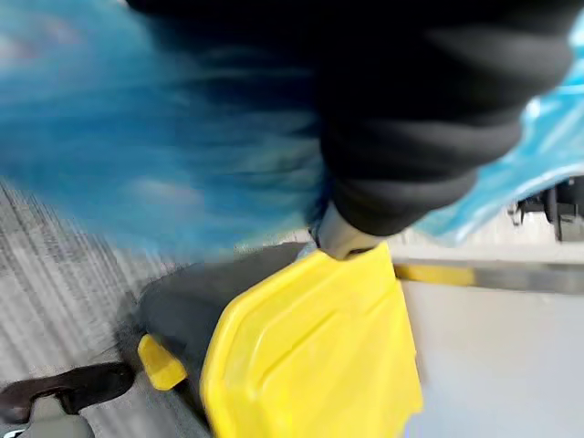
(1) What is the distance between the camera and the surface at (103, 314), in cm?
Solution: 50 centimeters
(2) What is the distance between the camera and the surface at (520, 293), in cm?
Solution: 35 centimeters
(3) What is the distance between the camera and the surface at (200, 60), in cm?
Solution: 7 centimeters
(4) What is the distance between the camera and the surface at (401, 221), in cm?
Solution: 7 centimeters
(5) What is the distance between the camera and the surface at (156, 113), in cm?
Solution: 8 centimeters
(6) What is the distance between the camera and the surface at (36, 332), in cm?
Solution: 45 centimeters
